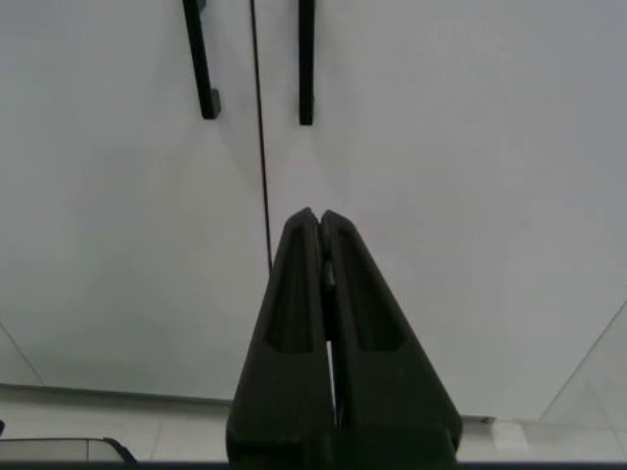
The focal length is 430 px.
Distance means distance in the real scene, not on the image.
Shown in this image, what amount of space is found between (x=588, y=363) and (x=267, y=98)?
21.05 inches

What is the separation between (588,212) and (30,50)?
510 mm

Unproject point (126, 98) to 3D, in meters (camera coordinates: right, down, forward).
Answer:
(-0.159, -0.115, 0.349)

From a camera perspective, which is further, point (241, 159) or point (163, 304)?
point (163, 304)

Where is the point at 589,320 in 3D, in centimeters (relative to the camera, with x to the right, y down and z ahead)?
(32.2, 10.0, 51.1)

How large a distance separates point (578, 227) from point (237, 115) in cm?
34.3

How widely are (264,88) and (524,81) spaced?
20.4 centimetres

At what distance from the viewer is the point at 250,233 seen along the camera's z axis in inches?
17.34

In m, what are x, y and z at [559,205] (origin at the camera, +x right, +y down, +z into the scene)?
(0.231, -0.028, 0.411)

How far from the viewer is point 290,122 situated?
36.2 cm

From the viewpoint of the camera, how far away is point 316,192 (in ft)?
1.337

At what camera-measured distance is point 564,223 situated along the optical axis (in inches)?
16.72

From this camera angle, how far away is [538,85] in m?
0.339

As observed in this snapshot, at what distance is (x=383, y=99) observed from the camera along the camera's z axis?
1.143ft

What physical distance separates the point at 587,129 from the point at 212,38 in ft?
1.026

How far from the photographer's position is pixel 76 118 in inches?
14.22

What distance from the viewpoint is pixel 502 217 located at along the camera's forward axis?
0.422 m

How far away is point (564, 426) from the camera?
713mm

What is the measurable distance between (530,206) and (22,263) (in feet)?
1.838

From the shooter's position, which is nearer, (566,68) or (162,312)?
(566,68)

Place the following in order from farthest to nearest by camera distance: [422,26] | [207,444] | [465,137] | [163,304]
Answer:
1. [207,444]
2. [163,304]
3. [465,137]
4. [422,26]

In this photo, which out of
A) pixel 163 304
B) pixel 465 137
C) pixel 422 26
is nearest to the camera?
pixel 422 26

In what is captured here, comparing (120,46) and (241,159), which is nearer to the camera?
(120,46)
